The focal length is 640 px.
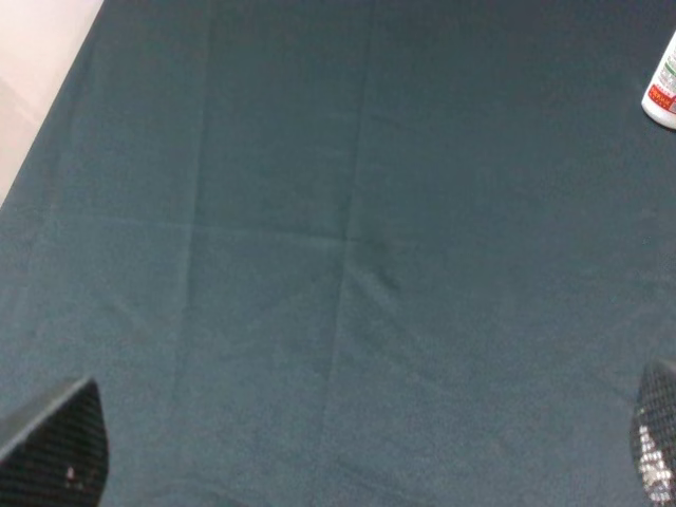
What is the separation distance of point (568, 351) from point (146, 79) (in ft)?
1.203

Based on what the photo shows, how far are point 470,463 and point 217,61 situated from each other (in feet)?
1.179

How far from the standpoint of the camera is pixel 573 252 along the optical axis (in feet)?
1.399

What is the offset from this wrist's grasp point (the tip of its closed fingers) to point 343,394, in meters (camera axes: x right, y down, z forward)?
(-0.003, 0.049, 0.245)

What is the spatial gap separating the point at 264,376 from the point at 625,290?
9.20 inches

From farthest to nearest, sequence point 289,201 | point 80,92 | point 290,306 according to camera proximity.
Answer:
point 80,92
point 289,201
point 290,306

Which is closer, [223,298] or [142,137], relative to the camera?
[223,298]

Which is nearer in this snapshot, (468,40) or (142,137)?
(142,137)

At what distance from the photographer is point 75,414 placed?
0.110 meters

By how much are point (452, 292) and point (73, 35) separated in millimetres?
584

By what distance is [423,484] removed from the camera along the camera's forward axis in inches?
13.52

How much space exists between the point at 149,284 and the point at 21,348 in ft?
0.263

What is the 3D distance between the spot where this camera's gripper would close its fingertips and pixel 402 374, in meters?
0.257

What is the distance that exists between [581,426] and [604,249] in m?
0.127

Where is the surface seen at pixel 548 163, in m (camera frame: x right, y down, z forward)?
(0.150, -0.069, 0.471)

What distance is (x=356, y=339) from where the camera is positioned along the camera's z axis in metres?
0.387

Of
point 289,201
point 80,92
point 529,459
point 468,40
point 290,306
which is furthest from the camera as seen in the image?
point 468,40

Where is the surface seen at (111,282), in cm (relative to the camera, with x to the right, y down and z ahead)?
(-14.6, 1.6, 40.6)

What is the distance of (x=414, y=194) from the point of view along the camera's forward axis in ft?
1.480

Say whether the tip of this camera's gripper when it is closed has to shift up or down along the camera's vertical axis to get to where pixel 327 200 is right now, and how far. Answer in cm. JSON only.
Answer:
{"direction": "up", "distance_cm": 7.0}

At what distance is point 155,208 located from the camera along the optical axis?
438 mm

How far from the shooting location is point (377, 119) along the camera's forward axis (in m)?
0.490

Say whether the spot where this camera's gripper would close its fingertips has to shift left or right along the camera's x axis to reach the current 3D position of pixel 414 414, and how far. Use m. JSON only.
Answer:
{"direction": "right", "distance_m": 0.036}

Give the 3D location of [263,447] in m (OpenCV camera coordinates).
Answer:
(-0.044, 0.104, 0.353)

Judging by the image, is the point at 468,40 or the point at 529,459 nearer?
the point at 529,459

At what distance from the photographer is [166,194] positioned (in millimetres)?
444

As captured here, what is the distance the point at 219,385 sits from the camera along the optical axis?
371 millimetres
